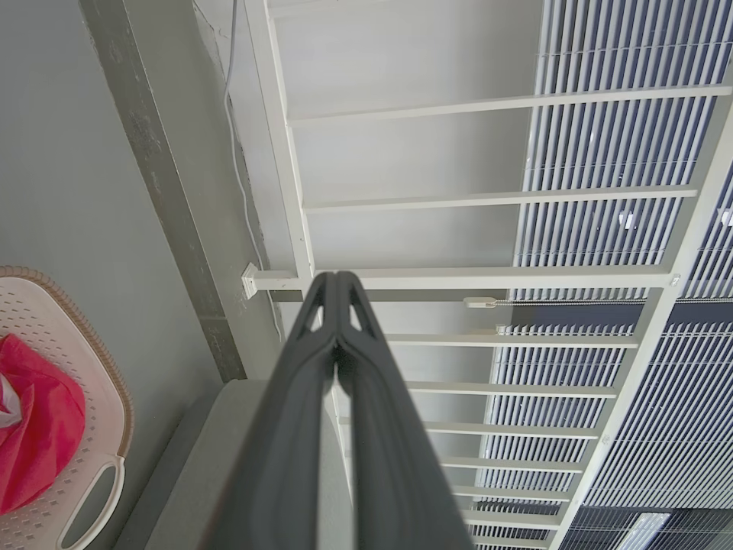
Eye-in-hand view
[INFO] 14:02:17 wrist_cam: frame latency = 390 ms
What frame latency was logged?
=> 390 ms
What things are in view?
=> Gripper, basket, red fabric-like item, railing, blinds, cable, grey floor
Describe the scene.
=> The view is tilted, with a dark gripper in front of a white railing and windows covered by slatted blinds. On the left, a pale pink perforated basket holding something bright pinkish red sits on a grey floor. A white cable runs along the base of the wall.
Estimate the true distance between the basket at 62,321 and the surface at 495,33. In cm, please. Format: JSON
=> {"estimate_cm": 98.1}
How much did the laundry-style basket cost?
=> The photo doesn't show what the basket cost.
